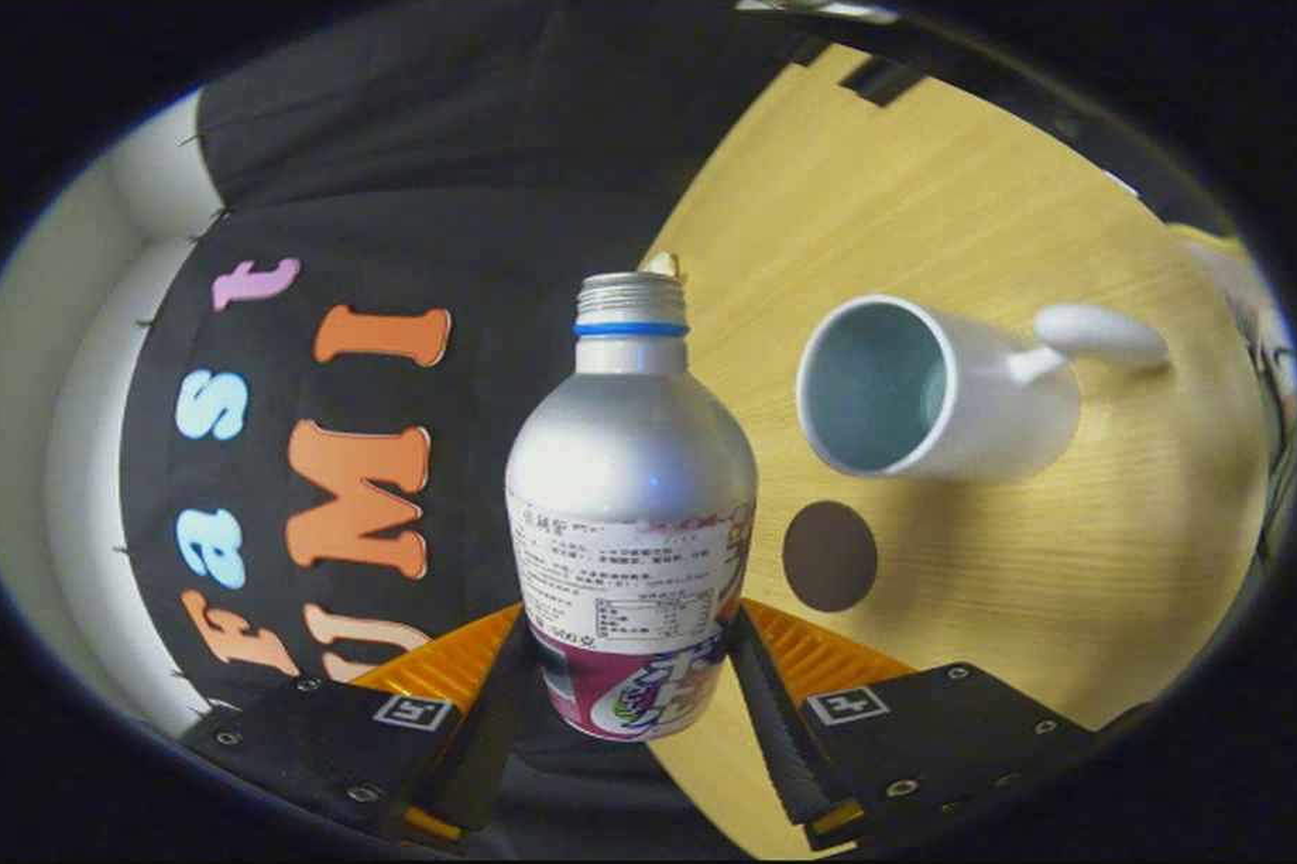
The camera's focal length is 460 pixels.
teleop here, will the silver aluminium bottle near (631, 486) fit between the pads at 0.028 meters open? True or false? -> false
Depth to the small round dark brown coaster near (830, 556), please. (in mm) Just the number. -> 215
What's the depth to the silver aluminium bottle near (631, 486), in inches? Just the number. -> 3.6
